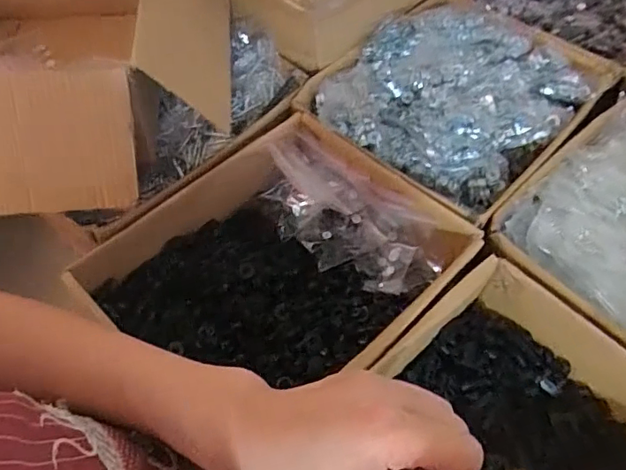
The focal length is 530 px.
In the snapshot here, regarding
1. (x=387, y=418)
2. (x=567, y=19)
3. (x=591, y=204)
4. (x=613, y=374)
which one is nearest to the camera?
(x=387, y=418)

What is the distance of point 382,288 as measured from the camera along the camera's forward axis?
0.57 metres

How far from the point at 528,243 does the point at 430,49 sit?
280 mm

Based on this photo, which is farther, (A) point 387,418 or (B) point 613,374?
(B) point 613,374

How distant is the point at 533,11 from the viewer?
2.720ft

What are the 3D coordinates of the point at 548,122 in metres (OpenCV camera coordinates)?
(0.263, -0.126, 0.616)

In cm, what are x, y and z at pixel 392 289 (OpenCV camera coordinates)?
(8.2, 5.8, 56.4)

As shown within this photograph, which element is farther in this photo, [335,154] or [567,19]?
[567,19]

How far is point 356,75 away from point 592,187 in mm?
285

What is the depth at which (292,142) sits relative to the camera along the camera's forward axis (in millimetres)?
600

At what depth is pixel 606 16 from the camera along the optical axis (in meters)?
0.83

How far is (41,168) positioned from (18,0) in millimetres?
251

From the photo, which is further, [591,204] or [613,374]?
[591,204]

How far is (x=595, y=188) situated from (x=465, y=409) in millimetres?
261

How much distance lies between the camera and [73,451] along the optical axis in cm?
25.9

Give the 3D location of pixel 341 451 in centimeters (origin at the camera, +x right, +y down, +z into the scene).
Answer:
(1.3, 10.2, 25.0)

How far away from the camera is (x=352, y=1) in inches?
24.63

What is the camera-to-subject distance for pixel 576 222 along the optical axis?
1.759ft

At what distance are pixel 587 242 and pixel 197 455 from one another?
1.366 feet

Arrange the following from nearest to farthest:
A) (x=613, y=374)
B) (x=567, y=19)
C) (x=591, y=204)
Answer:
(x=613, y=374), (x=591, y=204), (x=567, y=19)

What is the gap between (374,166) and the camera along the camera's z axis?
557 millimetres

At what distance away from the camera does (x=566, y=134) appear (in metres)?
0.60

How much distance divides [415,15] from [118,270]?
0.50 meters
